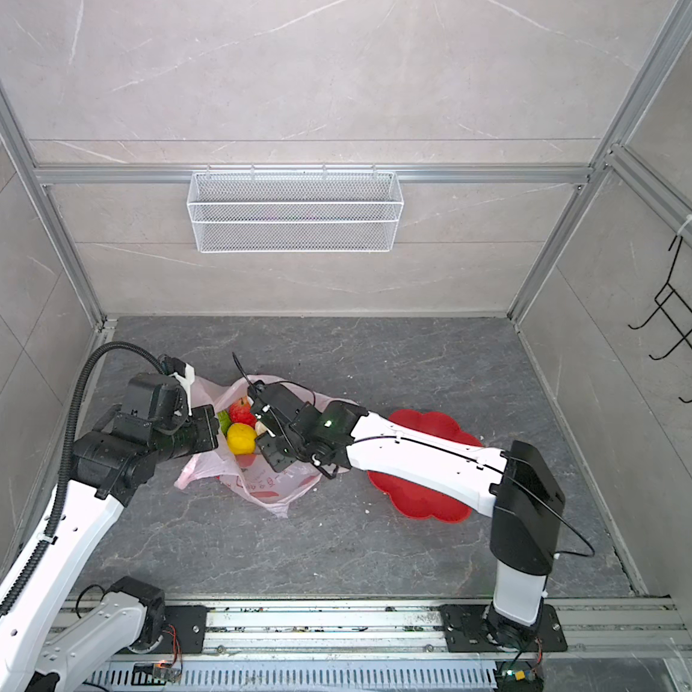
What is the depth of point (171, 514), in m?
0.883
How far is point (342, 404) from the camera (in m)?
0.603
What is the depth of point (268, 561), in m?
0.825
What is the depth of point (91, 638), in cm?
53.5
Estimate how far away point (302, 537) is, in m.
0.852
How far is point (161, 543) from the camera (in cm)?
84.6
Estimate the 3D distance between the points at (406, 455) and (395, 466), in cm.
2.5
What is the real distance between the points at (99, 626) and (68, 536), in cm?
20.8
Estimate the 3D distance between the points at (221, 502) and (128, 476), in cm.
45.0
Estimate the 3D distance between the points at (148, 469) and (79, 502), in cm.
8.2
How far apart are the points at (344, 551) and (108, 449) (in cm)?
53.8
